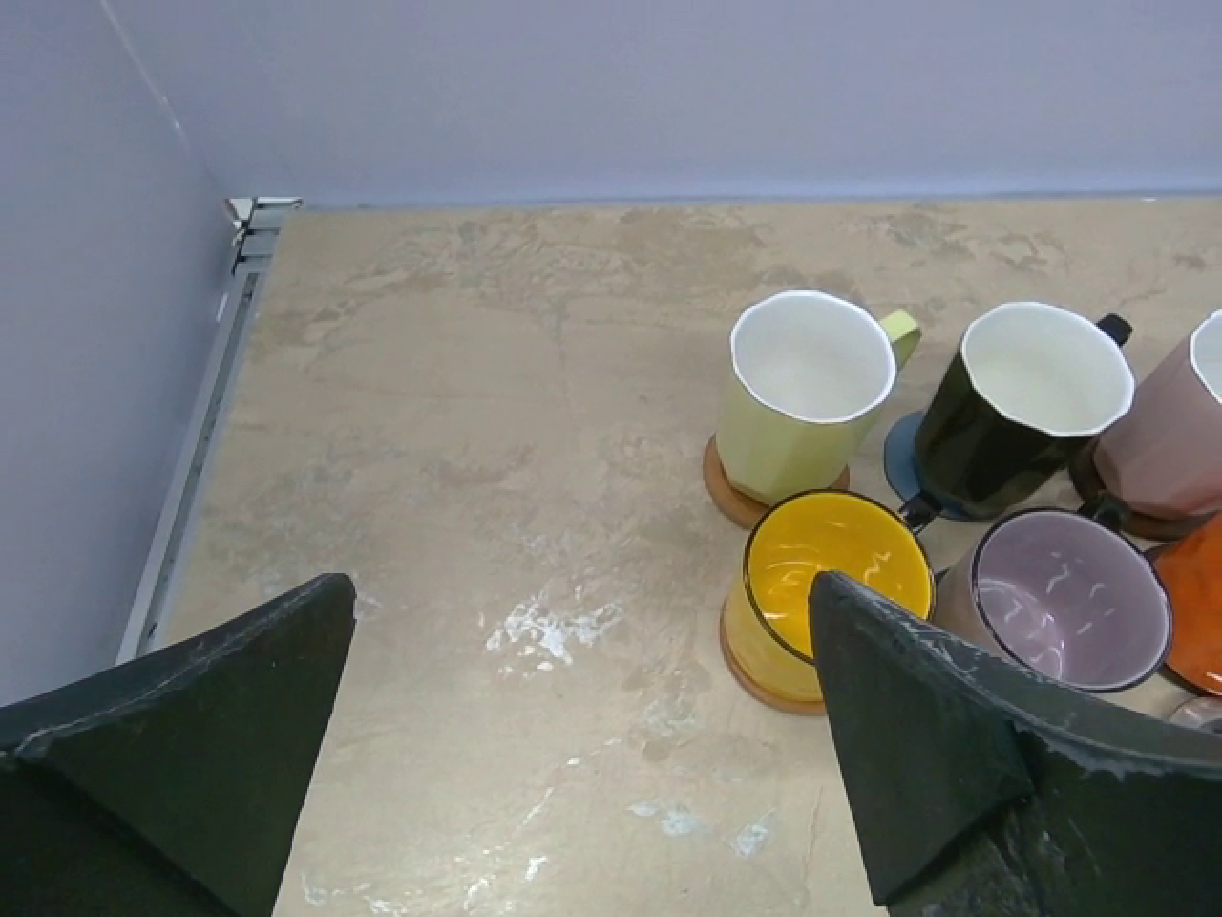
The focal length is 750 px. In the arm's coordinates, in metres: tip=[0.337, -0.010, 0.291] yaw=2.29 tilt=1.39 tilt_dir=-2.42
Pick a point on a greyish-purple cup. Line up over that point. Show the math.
Greyish-purple cup: pixel (1051, 593)
Going straight down, the gripper lands at: (606, 797)
Error right in the picture ≈ 0.232 m
Error up in the picture ≈ 0.091 m
Picture right, in the arm's axes = (cos(yaw), sin(yaw)) = (cos(2.29), sin(2.29)) = (-0.659, 0.752)
Picture up, in the arm's axes = (-sin(yaw), cos(yaw)) = (-0.752, -0.659)
Move = error right × picture right + error up × picture up = 0.232 × (-0.659, 0.752) + 0.091 × (-0.752, -0.659) = (-0.221, 0.114) m
Goal = tip + move = (0.337, -0.010) + (-0.221, 0.114) = (0.116, 0.104) m
Distance to move = √((-0.221)² + 0.114²) = 0.249 m
Lined up before moving (within 0.02 m)? 0.249 ≥ 0.02, so no
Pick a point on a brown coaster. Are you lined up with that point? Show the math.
Brown coaster: pixel (736, 501)
Going straight down, the gripper lands at: (606, 797)
Error right in the picture ≈ 0.078 m
Error up in the picture ≈ 0.163 m
Picture right, in the arm's axes = (cos(yaw), sin(yaw)) = (cos(2.29), sin(2.29)) = (-0.659, 0.752)
Picture up, in the arm's axes = (-sin(yaw), cos(yaw)) = (-0.752, -0.659)
Move = error right × picture right + error up × picture up = 0.078 × (-0.659, 0.752) + 0.163 × (-0.752, -0.659) = (-0.174, -0.049) m
Goal = tip + move = (0.337, -0.010) + (-0.174, -0.049) = (0.163, -0.059) m
Distance to move = √((-0.174)² + (-0.049)²) = 0.181 m
Lined up (within 0.02 m)? 0.181 ≥ 0.02, so no
